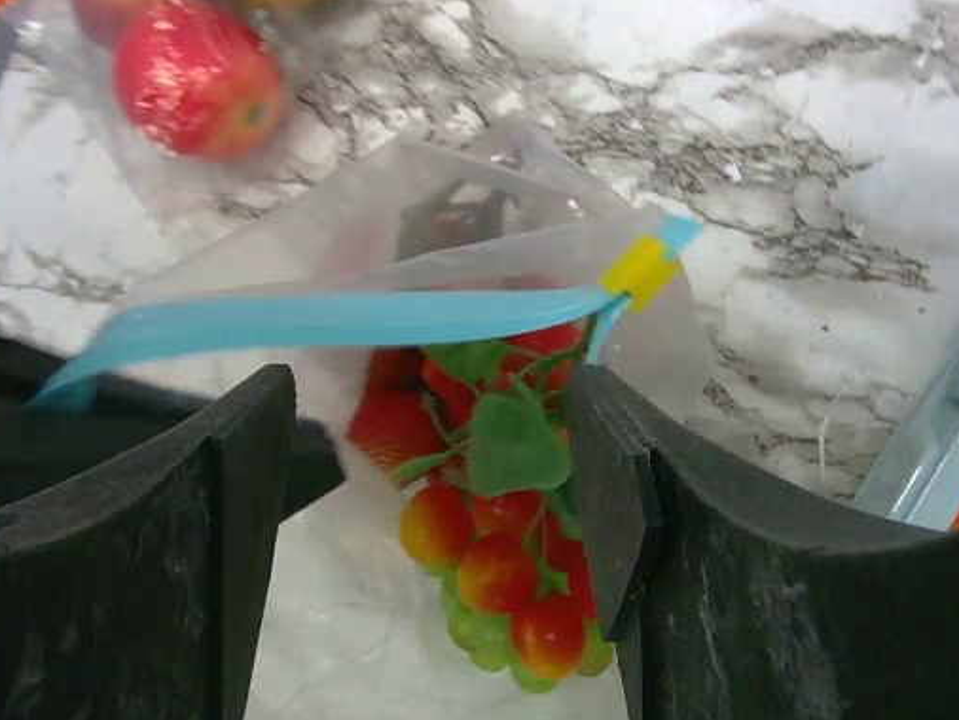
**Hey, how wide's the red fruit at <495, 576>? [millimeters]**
about 24 millimetres

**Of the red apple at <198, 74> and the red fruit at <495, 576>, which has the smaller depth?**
the red fruit

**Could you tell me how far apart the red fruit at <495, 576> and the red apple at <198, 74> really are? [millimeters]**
about 261 millimetres

